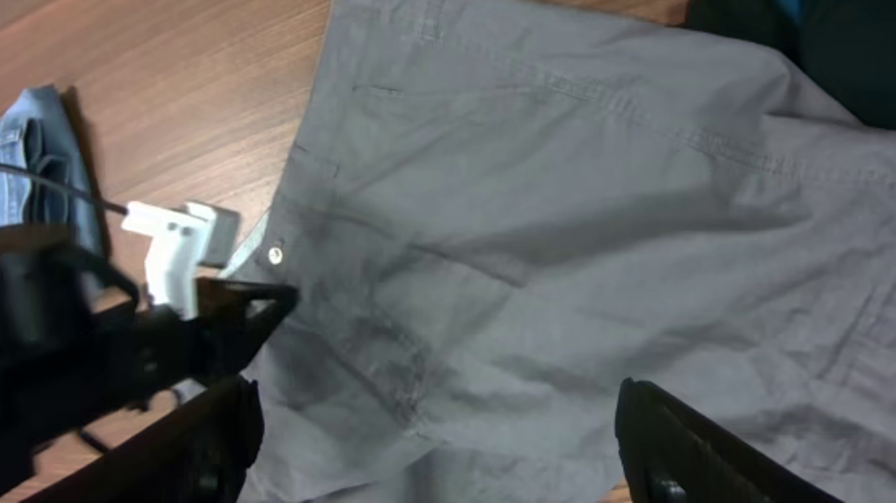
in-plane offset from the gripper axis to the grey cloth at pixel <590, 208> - right by 0.107 m, then down by 0.086 m
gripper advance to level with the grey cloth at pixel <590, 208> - 0.275 m
